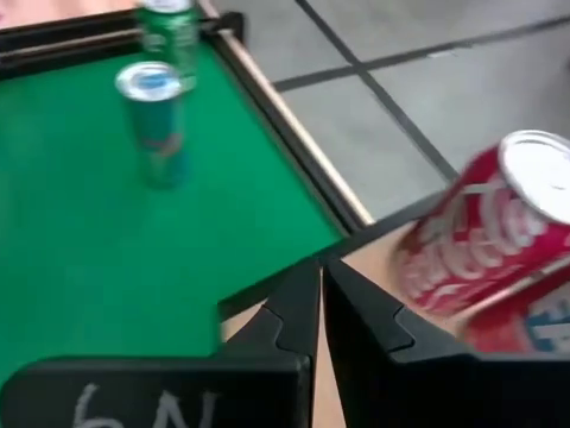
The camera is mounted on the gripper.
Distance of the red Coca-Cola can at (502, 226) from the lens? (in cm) About 18.1 centimetres.
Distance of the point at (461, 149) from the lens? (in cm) About 177.8 centimetres.
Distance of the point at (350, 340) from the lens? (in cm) About 7.8 centimetres.
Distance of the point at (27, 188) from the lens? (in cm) About 41.7 centimetres.
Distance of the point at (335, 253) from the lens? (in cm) About 23.7 centimetres.
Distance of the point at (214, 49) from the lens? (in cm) About 57.9 centimetres.
